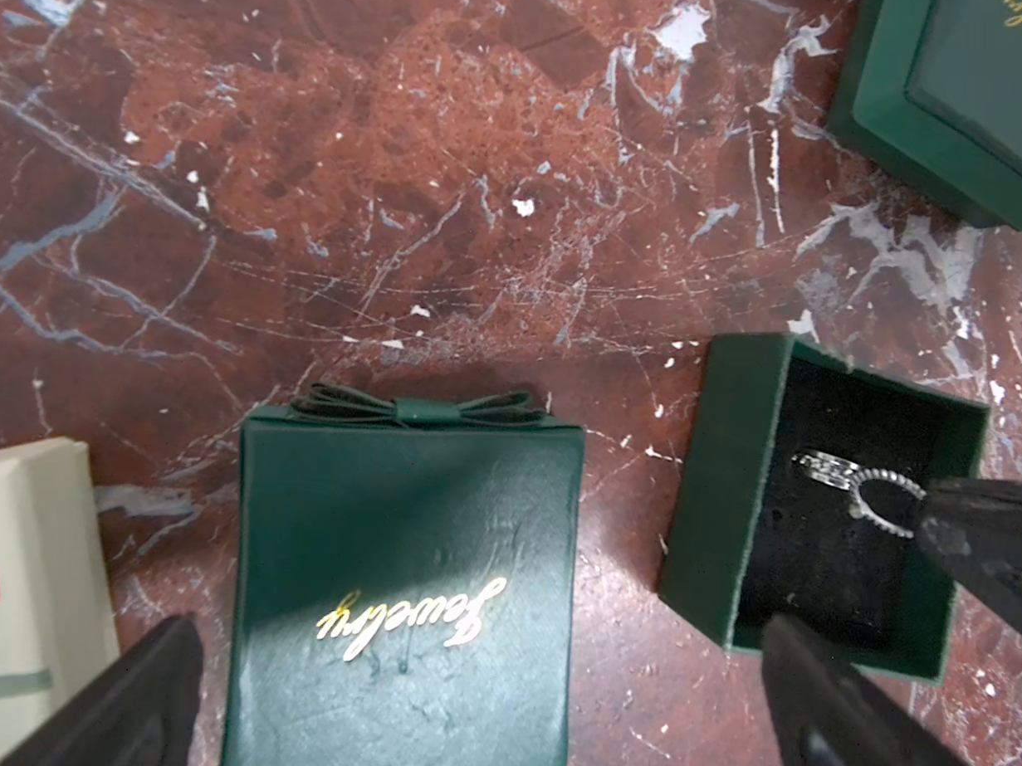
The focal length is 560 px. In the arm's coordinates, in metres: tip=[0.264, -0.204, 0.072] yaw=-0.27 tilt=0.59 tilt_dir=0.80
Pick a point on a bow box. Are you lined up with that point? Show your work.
Bow box: pixel (409, 505)
Going straight down, the gripper lands at: (434, 564)
Offset right in the picture: about -0.006 m
Offset up in the picture: about 0.014 m
Picture right, in the arm's axes = (cos(yaw), sin(yaw)) = (cos(-0.27), sin(-0.27)) = (0.964, -0.267)
Picture up, in the arm's axes = (-sin(yaw), cos(yaw)) = (0.267, 0.964)
Move = offset right * picture right + offset up * picture up = -0.006 * (0.964, -0.267) + 0.014 * (0.267, 0.964) = (-0.002, 0.015) m
Target = tip + move = (0.264, -0.204) + (-0.002, 0.015) = (0.262, -0.189) m
Distance to move = sqrt((-0.002)^2 + 0.015^2) = 0.015 m
Lined up (within 0.02 m)? 0.015 < 0.02, so yes
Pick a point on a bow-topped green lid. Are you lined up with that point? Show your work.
Bow-topped green lid: pixel (332, 405)
Going straight down, the gripper lands at: (434, 564)
Offset right in the picture: about -0.023 m
Offset up in the picture: about 0.036 m
Picture right, in the arm's axes = (cos(yaw), sin(yaw)) = (cos(-0.27), sin(-0.27)) = (0.964, -0.267)
Picture up, in the arm's axes = (-sin(yaw), cos(yaw)) = (0.267, 0.964)
Move = offset right * picture right + offset up * picture up = -0.023 * (0.964, -0.267) + 0.036 * (0.267, 0.964) = (-0.013, 0.041) m
Target = tip + move = (0.264, -0.204) + (-0.013, 0.041) = (0.251, -0.163) m
Distance to move = sqrt((-0.013)^2 + 0.041^2) = 0.043 m
Lined up (within 0.02 m)? 0.043 >= 0.02, so no
